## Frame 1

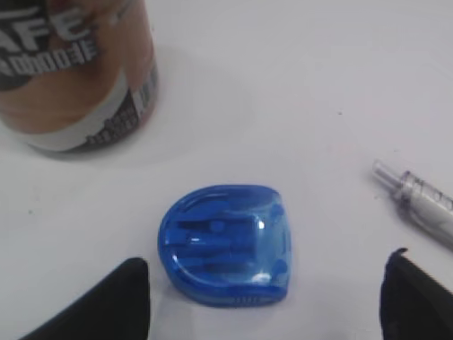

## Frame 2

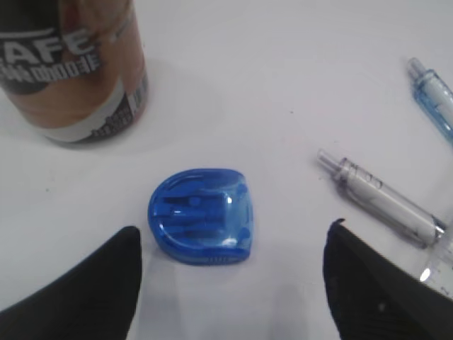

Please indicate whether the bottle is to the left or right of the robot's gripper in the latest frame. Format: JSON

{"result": "left"}

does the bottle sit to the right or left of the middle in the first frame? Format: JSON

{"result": "left"}

